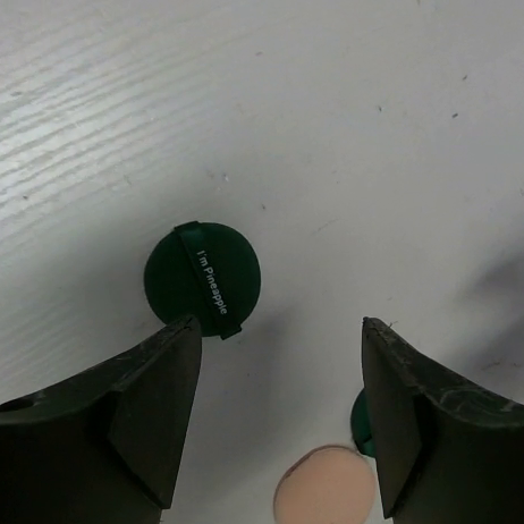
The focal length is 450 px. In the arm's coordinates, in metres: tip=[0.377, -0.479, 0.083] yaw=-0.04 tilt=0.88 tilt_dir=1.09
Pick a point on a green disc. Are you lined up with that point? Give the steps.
Green disc: at (202, 271)
Going straight down, the gripper lands at: (225, 301)
Gap right in the picture ≈ -0.010 m
Gap up in the picture ≈ 0.014 m
Picture right, in the arm's axes = (cos(yaw), sin(yaw)) = (cos(-0.04), sin(-0.04)) = (0.999, -0.040)
Picture up, in the arm's axes = (-sin(yaw), cos(yaw)) = (0.040, 0.999)
Move = gap right * picture right + gap up * picture up = -0.010 * (0.999, -0.040) + 0.014 * (0.040, 0.999) = (-0.009, 0.014) m
Goal = tip + move = (0.377, -0.479) + (-0.009, 0.014) = (0.368, -0.465) m
Length of the move = sqrt((-0.009)^2 + 0.014^2) = 0.017 m
Lined up (within 0.02 m)? 0.017 < 0.02, so yes
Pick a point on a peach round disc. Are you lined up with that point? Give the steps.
Peach round disc: at (324, 493)
Going straight down, the gripper lands at: (225, 301)
Gap right in the picture ≈ 0.058 m
Gap up in the picture ≈ -0.113 m
Picture right, in the arm's axes = (cos(yaw), sin(yaw)) = (cos(-0.04), sin(-0.04)) = (0.999, -0.040)
Picture up, in the arm's axes = (-sin(yaw), cos(yaw)) = (0.040, 0.999)
Move = gap right * picture right + gap up * picture up = 0.058 * (0.999, -0.040) + (-0.113) * (0.040, 0.999) = (0.053, -0.115) m
Goal = tip + move = (0.377, -0.479) + (0.053, -0.115) = (0.430, -0.594) m
Length of the move = sqrt(0.053^2 + (-0.115)^2) = 0.127 m
Lined up (within 0.02 m)? 0.127 >= 0.02, so no
